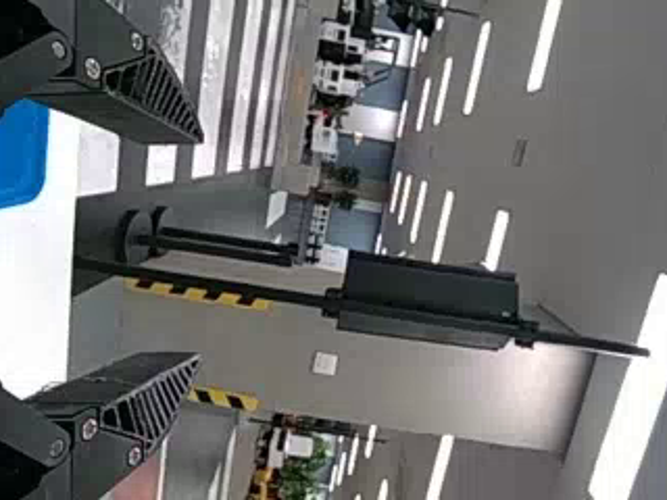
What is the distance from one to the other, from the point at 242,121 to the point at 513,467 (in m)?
3.641

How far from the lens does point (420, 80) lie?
8.518 m

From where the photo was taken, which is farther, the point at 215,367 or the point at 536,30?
the point at 536,30

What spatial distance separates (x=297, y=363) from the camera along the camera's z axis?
251.2cm

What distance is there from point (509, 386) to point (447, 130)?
537.1 cm

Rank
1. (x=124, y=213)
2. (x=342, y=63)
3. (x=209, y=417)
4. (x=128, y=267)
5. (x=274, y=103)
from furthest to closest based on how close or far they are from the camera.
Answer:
(x=342, y=63) → (x=274, y=103) → (x=209, y=417) → (x=124, y=213) → (x=128, y=267)

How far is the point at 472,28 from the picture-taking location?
21.153ft

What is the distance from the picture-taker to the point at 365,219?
897.9 cm

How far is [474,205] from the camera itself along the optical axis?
5119 mm

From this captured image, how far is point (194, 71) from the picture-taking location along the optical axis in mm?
2867

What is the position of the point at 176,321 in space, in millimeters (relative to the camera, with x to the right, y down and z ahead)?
(-846, 390, 2485)

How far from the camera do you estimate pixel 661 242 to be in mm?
2093

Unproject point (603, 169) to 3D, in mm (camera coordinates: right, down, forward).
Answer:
(1667, -496, 2680)

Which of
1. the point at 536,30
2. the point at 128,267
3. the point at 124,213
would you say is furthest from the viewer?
the point at 536,30

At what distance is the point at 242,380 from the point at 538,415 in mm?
1699

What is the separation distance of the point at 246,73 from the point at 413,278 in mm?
3087

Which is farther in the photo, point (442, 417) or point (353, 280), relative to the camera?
point (442, 417)

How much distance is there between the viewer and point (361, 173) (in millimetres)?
8836

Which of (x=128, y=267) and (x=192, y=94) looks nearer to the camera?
(x=128, y=267)

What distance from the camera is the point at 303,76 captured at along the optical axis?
21.109 feet

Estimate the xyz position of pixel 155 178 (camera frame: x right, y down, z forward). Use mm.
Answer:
(-991, -402, 2567)

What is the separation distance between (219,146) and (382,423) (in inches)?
95.63

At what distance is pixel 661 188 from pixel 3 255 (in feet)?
8.557
